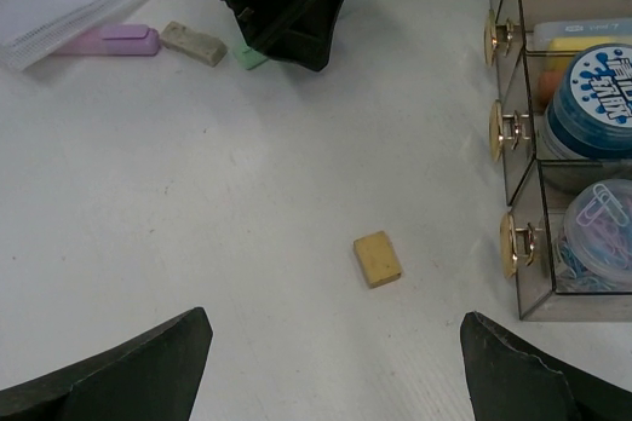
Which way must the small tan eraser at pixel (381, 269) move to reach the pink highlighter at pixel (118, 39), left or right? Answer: Left.
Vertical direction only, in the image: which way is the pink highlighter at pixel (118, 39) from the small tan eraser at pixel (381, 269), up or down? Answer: Up.
